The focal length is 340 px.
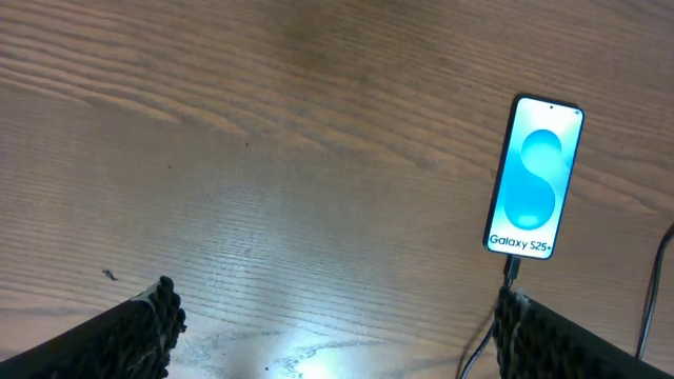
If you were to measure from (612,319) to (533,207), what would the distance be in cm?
17.0

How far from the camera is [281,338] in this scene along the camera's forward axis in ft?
1.096

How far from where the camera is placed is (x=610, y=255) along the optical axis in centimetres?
36.9

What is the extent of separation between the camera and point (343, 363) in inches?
13.55

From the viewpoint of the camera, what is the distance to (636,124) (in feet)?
1.172

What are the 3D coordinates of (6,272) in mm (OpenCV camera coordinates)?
(-293, 72, 298)

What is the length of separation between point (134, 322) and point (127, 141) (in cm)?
26.9

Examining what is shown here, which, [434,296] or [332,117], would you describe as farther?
[434,296]

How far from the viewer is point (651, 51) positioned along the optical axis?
351 millimetres

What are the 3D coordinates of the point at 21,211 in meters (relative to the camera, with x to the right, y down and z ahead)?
(-0.277, 0.018, 0.294)

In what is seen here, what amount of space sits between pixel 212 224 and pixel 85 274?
0.121 m

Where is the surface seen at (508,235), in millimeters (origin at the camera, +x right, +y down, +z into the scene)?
(170, 46, 344)

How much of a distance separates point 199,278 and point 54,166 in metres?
0.158

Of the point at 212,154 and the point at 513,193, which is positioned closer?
the point at 212,154

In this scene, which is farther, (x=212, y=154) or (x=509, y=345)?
(x=212, y=154)

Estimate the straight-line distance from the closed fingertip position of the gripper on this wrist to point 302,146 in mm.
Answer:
237

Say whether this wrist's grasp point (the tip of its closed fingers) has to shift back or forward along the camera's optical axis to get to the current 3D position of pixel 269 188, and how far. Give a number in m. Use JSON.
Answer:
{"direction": "forward", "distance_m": 0.223}

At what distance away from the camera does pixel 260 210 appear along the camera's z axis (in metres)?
0.319

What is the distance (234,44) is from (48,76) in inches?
6.17

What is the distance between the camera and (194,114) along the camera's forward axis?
30.3 cm

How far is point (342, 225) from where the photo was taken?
330mm

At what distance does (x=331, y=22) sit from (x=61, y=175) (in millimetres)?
273

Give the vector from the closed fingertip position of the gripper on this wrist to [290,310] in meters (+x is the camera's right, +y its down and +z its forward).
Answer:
(-0.048, 0.083, 0.237)

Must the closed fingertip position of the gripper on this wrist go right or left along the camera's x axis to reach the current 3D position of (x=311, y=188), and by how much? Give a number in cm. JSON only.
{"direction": "left", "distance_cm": 2.6}

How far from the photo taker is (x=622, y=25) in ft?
1.131
